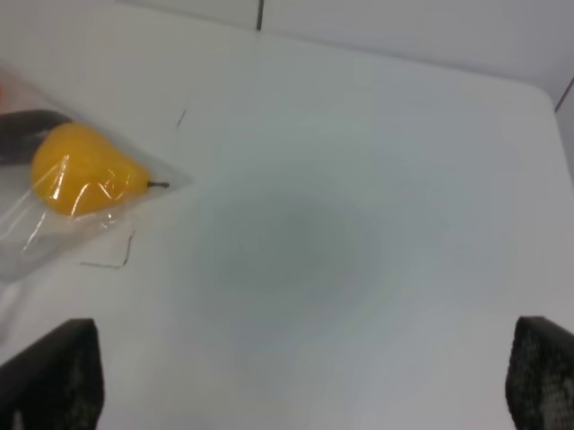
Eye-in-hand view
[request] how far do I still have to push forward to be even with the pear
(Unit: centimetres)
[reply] Approximately 35.4cm.
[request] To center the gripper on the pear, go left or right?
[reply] Left.
